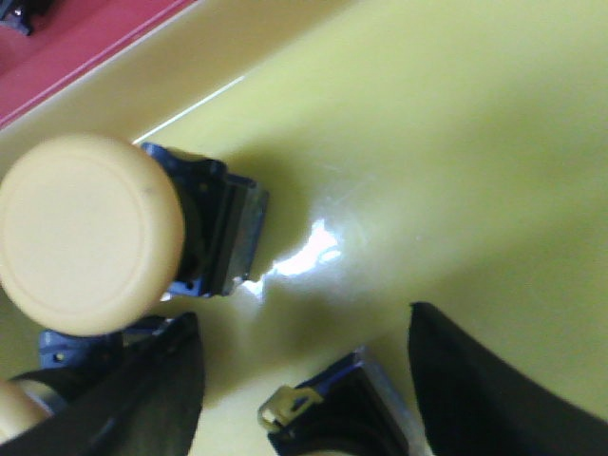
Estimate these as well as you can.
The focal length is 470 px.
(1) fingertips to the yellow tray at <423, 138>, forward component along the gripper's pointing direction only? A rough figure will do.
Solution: 5 cm.
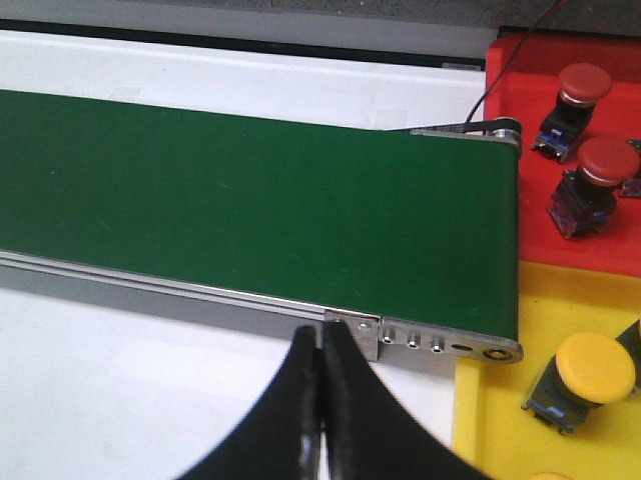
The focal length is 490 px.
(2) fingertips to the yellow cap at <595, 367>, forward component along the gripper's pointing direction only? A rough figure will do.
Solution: 12 cm.
